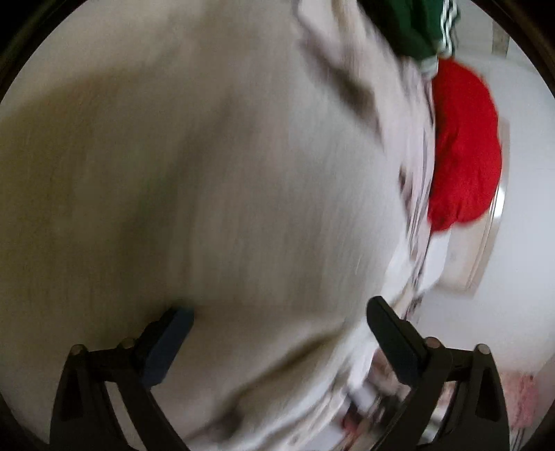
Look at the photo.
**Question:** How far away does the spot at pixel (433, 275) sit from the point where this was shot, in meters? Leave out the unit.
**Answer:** 1.168

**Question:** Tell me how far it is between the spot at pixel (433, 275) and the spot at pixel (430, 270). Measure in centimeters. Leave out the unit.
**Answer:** 11.6

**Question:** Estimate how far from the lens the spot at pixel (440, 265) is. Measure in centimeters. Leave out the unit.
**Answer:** 118.2

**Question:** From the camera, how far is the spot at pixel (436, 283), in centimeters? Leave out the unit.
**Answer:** 145.3

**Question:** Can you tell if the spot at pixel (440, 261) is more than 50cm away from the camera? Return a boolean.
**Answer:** True

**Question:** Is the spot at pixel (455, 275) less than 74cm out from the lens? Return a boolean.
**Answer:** False

